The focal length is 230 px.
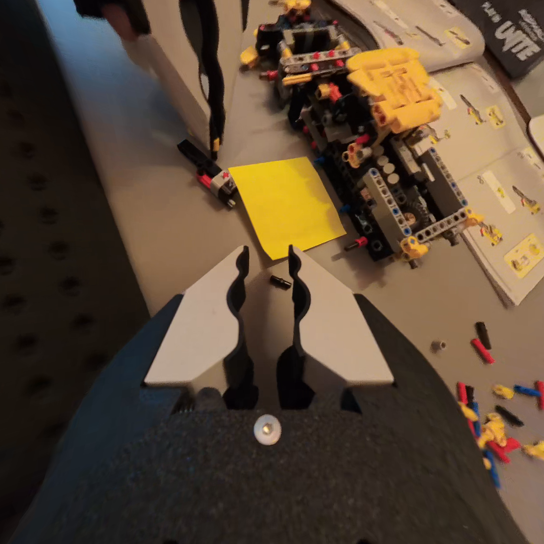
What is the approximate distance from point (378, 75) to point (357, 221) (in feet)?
0.320

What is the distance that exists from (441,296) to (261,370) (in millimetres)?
175

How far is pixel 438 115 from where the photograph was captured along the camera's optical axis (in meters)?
0.159

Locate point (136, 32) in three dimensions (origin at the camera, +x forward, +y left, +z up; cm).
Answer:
(11.4, 6.7, 11.9)

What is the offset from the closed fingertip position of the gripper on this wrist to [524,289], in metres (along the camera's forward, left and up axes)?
(0.076, -0.253, -0.033)

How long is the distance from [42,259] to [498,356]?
347mm

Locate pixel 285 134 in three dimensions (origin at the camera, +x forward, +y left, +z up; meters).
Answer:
(0.204, -0.012, 0.123)

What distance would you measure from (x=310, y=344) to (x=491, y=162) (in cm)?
34.2

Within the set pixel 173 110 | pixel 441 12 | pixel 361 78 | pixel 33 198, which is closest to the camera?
pixel 33 198

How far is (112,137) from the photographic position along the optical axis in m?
0.165

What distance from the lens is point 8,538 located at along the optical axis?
0.094 meters

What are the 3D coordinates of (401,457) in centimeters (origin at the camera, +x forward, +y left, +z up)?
(4.5, -2.6, -3.7)

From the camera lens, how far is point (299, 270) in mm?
108

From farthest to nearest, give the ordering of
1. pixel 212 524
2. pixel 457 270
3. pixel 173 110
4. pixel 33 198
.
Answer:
1. pixel 457 270
2. pixel 173 110
3. pixel 33 198
4. pixel 212 524

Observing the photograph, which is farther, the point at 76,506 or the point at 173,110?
the point at 173,110

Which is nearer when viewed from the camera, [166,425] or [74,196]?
[166,425]

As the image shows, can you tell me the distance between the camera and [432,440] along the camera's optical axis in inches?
2.01

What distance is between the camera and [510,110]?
0.292 m

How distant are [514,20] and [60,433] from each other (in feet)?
1.956

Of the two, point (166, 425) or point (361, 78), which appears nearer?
point (166, 425)

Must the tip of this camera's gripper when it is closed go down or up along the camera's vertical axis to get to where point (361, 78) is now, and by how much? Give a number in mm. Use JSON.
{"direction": "up", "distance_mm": 111}

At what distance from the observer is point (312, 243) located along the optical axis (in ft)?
0.602

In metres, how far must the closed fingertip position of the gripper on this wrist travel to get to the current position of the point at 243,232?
0.034

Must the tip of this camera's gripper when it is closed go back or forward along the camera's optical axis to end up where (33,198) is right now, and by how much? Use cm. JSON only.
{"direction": "back", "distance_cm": 2.7}

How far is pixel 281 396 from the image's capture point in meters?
0.154

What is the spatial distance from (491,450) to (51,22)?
1.569 ft

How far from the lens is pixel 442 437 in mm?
52
